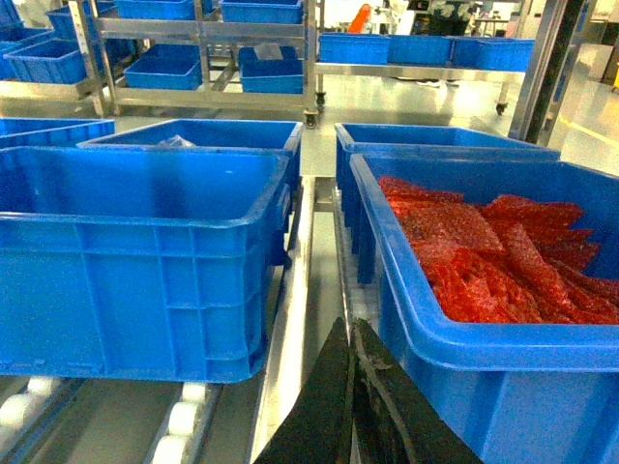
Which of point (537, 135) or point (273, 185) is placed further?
point (537, 135)

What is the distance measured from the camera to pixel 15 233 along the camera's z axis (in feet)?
0.988

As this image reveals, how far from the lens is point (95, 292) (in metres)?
0.321

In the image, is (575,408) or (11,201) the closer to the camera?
(575,408)

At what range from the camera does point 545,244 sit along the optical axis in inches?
21.02

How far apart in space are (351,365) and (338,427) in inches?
0.74

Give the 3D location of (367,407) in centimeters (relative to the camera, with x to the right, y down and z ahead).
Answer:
(1.0, 3.4, 7.9)

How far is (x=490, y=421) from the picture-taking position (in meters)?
0.197

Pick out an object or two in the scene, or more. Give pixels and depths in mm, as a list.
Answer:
- box (135,261): 310 mm
- blue crate (464,338): 175 mm

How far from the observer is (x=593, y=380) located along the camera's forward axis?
0.636ft

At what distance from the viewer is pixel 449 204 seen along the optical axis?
569mm

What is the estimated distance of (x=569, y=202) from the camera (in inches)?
23.79

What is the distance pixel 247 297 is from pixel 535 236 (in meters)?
0.418

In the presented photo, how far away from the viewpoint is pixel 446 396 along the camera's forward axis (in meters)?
0.206

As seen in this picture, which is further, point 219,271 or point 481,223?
point 481,223

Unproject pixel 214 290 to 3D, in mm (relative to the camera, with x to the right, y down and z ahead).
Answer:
(-87, 43, 323)

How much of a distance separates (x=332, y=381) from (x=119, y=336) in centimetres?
32.7

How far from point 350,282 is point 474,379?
376 mm
